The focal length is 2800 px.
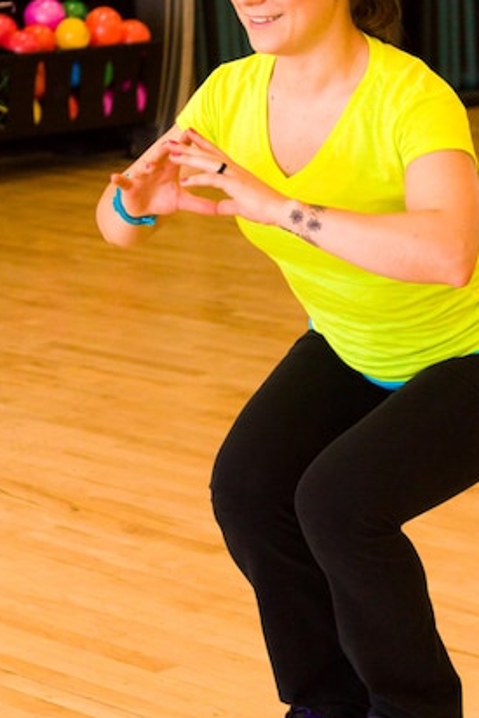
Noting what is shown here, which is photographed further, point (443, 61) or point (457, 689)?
point (443, 61)

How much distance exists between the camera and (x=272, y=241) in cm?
314

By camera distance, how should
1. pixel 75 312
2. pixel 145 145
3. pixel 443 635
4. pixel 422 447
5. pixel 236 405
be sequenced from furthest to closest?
1. pixel 145 145
2. pixel 75 312
3. pixel 236 405
4. pixel 443 635
5. pixel 422 447

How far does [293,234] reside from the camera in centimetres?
301

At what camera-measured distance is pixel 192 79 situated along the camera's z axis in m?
10.7

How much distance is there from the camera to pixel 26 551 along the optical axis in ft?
16.0

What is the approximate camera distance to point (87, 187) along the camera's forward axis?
9877mm

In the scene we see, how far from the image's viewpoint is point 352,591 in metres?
3.00

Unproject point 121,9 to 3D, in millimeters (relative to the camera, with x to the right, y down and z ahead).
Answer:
(-445, -1311, 10537)

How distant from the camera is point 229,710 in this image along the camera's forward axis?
392 cm

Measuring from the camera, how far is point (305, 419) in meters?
3.16

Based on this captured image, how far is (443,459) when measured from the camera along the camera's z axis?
303 cm

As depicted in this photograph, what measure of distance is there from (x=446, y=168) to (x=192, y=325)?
13.7 feet

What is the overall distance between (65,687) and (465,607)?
72 cm

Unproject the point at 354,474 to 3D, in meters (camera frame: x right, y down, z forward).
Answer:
(0.12, 0.12, 2.95)

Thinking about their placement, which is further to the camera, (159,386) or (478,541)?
(159,386)

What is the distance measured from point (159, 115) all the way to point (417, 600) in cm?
750

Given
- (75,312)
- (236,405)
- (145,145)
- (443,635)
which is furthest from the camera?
(145,145)

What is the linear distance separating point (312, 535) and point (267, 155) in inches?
18.3

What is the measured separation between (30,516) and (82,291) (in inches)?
101

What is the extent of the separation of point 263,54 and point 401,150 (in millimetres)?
311

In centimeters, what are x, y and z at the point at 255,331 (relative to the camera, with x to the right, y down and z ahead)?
(4, -7, 697)

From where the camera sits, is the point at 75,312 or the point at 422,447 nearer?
the point at 422,447
